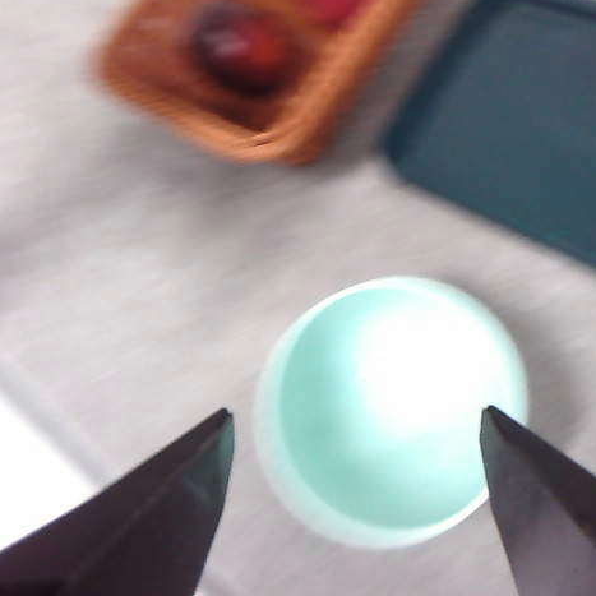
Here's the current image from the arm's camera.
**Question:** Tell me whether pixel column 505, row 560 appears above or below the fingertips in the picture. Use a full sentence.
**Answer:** In the picture, pixel column 505, row 560 is below the fingertips.

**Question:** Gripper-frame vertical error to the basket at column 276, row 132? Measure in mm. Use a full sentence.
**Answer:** The up/down offset of the basket at column 276, row 132 from the tool axis, in the gripper's own frame, is 37 mm up.

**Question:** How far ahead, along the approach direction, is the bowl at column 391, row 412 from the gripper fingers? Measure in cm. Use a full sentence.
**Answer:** The gripper's remaining advance to be level with the bowl at column 391, row 412 is 16.1 cm.

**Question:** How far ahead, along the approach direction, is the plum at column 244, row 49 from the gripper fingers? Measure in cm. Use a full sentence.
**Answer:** The gripper's remaining advance to be level with the plum at column 244, row 49 is 30.7 cm.

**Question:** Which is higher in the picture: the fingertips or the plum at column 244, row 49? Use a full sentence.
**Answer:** The plum at column 244, row 49 is higher in the picture.

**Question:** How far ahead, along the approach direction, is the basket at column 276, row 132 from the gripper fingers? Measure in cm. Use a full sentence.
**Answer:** The gripper's remaining advance to be level with the basket at column 276, row 132 is 23.3 cm.

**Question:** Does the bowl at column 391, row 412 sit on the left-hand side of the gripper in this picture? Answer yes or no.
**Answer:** no

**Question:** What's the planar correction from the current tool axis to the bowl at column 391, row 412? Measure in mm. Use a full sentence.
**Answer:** The alignment correction needed for the bowl at column 391, row 412 in gripper coordinates is 18 mm right and 103 mm down.

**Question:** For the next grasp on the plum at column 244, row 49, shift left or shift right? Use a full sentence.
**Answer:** The side of the gripper that the plum at column 244, row 49 is on is the left.

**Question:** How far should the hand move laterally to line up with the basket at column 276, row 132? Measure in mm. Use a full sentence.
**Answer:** With respect to the gripper tips, the lateral displacement of the basket at column 276, row 132 is 46 mm left.

